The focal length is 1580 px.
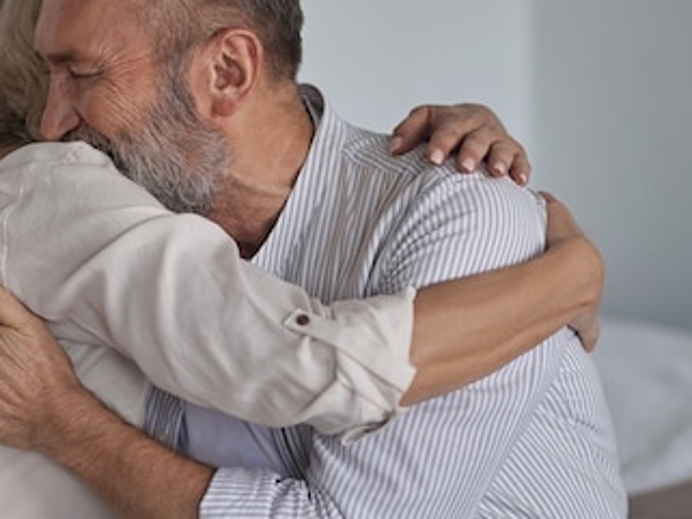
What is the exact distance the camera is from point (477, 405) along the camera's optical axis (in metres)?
1.38

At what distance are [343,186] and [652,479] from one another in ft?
3.00

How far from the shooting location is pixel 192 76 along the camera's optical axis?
1.61 metres

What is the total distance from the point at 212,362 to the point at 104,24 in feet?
1.51

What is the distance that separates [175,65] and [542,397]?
49 cm

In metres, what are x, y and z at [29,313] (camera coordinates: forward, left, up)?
(1.42, 0.29, -0.05)

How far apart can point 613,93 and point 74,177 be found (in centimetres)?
269

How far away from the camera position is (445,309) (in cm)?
132

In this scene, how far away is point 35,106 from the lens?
1709 millimetres

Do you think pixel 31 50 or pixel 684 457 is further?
pixel 684 457

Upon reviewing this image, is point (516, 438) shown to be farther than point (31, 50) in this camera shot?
No

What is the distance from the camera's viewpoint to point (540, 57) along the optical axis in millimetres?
4105

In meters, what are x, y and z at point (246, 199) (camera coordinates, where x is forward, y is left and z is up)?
(1.64, 0.10, 0.06)

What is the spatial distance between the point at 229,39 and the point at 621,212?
2418 millimetres

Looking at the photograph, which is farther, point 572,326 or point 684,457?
point 684,457

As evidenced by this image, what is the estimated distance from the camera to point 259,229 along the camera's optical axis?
1.65 m

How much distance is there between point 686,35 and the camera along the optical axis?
3.64 m

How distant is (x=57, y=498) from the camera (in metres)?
1.44

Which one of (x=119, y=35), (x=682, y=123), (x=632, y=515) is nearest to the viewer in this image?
(x=119, y=35)

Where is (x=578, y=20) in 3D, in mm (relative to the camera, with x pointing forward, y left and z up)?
(3961, -574, 592)

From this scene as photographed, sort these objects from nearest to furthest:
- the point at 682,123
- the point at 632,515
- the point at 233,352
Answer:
the point at 233,352 < the point at 632,515 < the point at 682,123

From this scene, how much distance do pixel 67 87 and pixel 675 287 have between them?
7.89 ft

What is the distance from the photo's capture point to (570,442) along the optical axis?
156 cm
